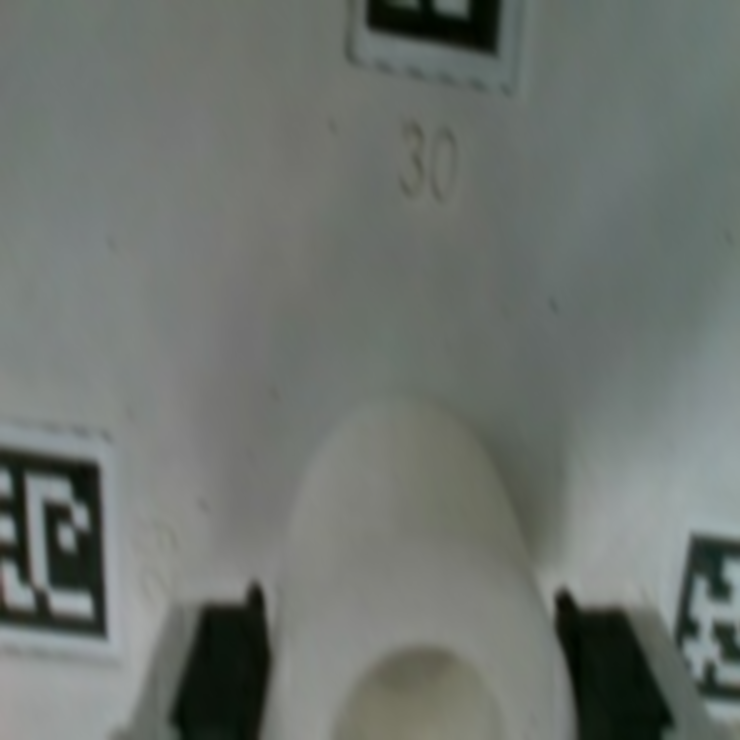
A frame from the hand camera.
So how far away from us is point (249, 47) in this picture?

About 79 millimeters

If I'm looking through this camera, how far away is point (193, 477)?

About 90 millimeters

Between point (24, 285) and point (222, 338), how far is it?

About 31 millimeters

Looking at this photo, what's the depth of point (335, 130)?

About 81 millimeters

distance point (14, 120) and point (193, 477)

About 41 millimeters

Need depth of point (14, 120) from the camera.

About 79 millimeters

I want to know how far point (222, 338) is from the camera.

About 86 millimeters

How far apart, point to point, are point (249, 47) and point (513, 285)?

About 47 millimeters

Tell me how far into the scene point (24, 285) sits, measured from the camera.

About 84 millimeters

